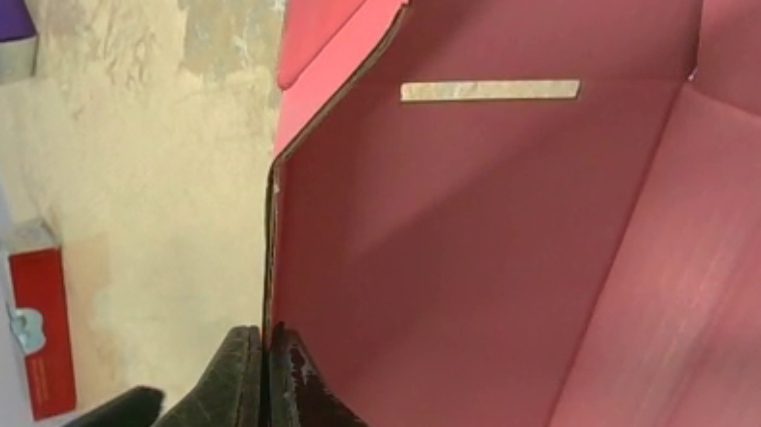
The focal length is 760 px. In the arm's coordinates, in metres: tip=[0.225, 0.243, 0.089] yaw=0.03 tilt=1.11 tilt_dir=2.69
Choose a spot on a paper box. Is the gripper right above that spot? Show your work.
Paper box: at (600, 291)
Where the gripper would land: (357, 320)
Offset right in the picture ≈ 0.017 m
Offset up in the picture ≈ 0.000 m
Picture right, in the arm's axes = (cos(yaw), sin(yaw)) = (cos(0.03), sin(0.03)) = (1.000, 0.030)
Picture up, in the arm's axes = (-sin(yaw), cos(yaw)) = (-0.030, 1.000)
Move = offset right × picture right + offset up × picture up = 0.017 × (1.000, 0.030) + 0.000 × (-0.030, 1.000) = (0.017, 0.001) m
Target = tip + move = (0.225, 0.243) + (0.017, 0.001) = (0.242, 0.244) m
Distance to move = √(0.017² + 0.001²) = 0.017 m
Lined up (within 0.02 m)? 0.017 < 0.02, so yes
